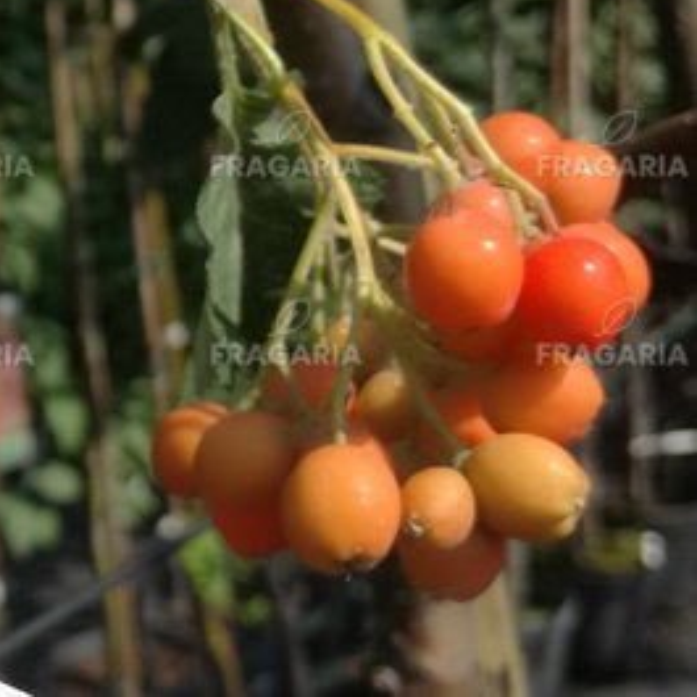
Can I get the width of the orange berry at (340, 506) in mm?
Around 11 millimeters across.
how far away is the berry cluster at (437, 387) from the camera in this shot
In mm, please.
About 298 millimeters.
I want to know how far the orange berry at (340, 506) is from the camera. In mm, please.
About 281 millimeters from the camera.
